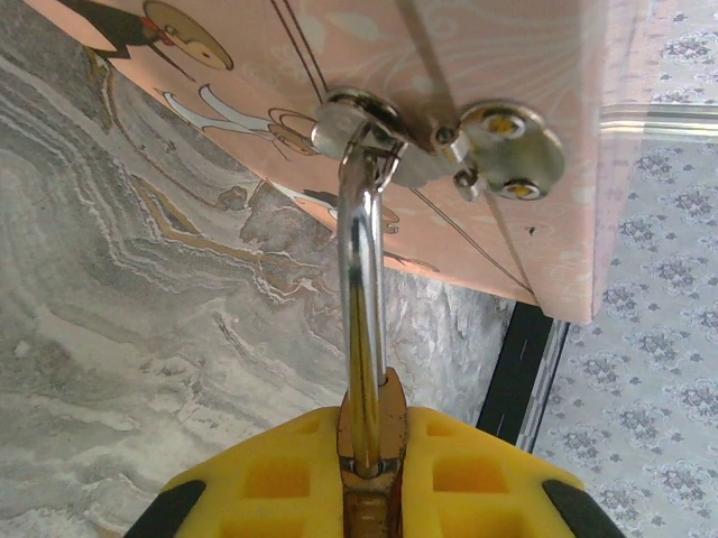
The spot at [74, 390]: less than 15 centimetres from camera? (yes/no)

yes

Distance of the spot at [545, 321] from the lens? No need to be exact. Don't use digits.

forty-four centimetres

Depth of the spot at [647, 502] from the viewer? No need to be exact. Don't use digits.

fifty-six centimetres

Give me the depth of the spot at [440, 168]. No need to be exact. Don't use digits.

seven centimetres

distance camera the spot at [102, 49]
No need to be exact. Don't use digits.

seven centimetres

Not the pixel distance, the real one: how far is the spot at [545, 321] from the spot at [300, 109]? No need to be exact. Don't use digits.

forty-three centimetres

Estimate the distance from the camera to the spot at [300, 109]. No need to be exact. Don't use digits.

seven centimetres

